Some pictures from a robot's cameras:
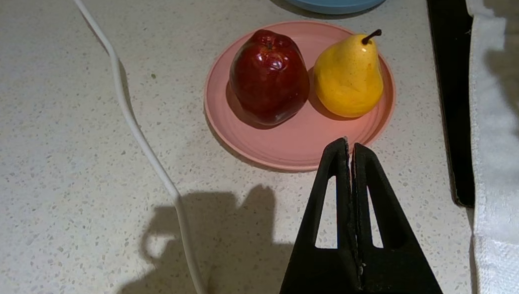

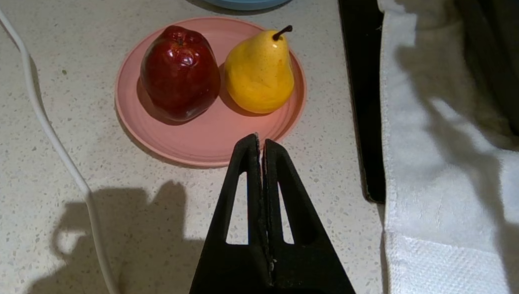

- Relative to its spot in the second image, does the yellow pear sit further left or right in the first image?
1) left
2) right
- 2
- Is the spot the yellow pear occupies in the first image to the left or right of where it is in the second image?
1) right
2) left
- 1
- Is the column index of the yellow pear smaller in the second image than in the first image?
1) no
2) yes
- 2
